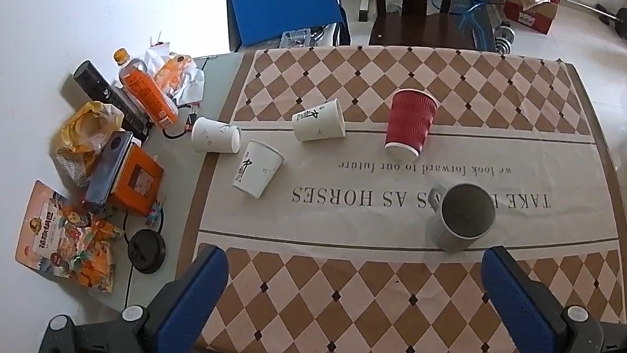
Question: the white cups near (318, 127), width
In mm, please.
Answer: 62 millimeters

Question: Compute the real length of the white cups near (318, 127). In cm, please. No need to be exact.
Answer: 10 centimeters

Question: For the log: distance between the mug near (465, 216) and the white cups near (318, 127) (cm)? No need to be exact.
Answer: 30 centimeters

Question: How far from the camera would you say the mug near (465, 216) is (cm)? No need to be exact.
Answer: 46 centimeters

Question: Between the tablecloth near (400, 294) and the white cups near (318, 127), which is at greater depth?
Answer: The white cups

